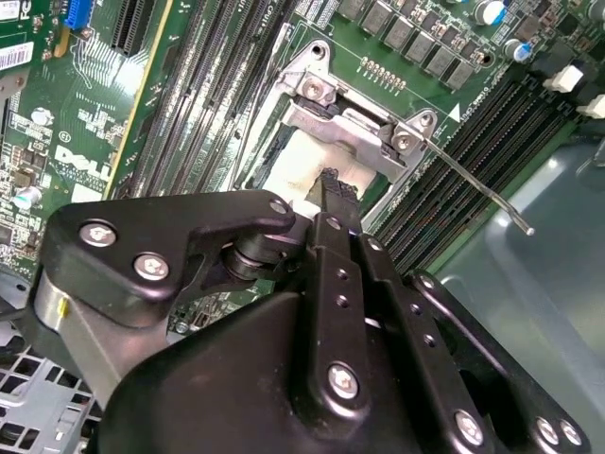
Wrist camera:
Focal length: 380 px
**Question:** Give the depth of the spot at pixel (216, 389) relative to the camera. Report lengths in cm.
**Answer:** 5.8 centimetres

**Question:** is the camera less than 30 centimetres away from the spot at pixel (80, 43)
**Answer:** yes

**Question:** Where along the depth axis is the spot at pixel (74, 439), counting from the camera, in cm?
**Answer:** 22.3 centimetres

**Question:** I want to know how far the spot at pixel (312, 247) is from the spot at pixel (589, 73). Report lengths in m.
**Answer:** 0.134 metres

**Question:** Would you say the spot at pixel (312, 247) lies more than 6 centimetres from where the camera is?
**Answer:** yes

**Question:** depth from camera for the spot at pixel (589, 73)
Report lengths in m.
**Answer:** 0.145 metres

